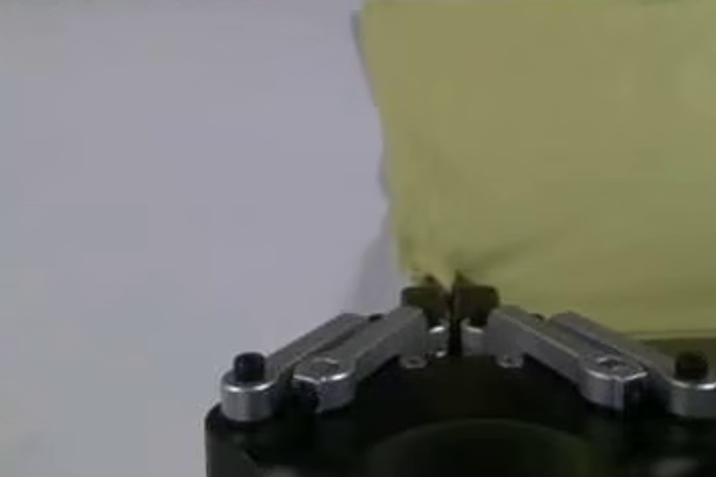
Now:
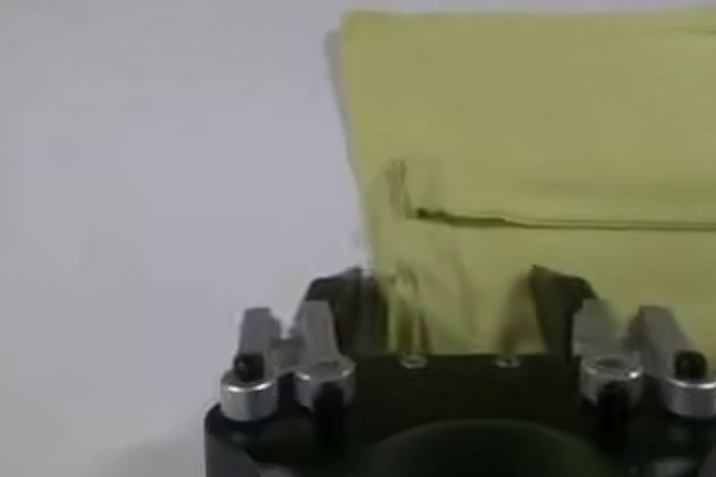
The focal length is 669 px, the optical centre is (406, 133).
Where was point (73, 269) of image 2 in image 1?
[165, 184]
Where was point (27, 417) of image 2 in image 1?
[146, 260]
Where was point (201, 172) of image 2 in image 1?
[245, 125]
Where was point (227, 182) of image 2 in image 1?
[264, 130]
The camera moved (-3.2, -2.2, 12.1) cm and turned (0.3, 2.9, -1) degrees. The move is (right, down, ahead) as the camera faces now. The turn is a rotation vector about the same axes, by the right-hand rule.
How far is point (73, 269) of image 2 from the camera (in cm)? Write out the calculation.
Match in image 1: (165, 184)
Lens distortion: small
With the camera's turn undone = (165, 184) rotated by (-0.3, -2.9, 1) degrees = (125, 184)
Parallax in y = 184 - 269 = -85 px
Pixels from centre = 184 - 133 = 51 px
Depth = (focal length * move down - pixels from centre * move ahead) / parallax = (669 * (-2.2) - 51 * 12.1) / (-85) = (-1471.8 - 617.1) / (-85) = -2088.9 / (-85) = 24.6 cm
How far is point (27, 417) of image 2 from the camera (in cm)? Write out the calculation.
Match in image 1: (146, 260)
Lens distortion: small
With the camera's turn undone = (146, 260) rotated by (-0.3, -2.9, 1) degrees = (104, 261)
Parallax in y = 261 - 417 = -156 px
Pixels from centre = 261 - 133 = 128 px
Depth = (focal length * move down - pixels from centre * move ahead) / parallax = (669 * (-2.2) - 128 * 12.1) / (-156) = (-1471.8 - 1548.8) / (-156) = -3020.6 / (-156) = 19.4 cm
